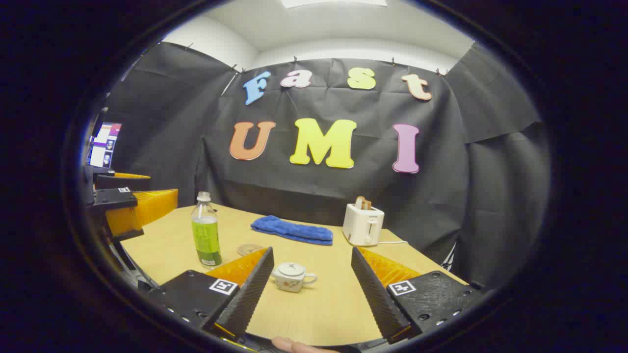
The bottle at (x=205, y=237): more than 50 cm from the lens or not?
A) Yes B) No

B) No

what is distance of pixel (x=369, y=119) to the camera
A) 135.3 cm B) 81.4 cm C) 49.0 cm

B) 81.4 cm

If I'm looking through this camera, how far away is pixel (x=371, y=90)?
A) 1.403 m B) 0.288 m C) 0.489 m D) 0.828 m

D) 0.828 m

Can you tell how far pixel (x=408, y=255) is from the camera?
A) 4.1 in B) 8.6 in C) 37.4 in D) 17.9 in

D) 17.9 in

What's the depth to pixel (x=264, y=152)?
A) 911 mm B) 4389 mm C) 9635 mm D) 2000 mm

A) 911 mm

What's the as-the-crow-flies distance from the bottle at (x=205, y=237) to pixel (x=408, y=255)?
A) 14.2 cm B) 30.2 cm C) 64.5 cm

C) 64.5 cm

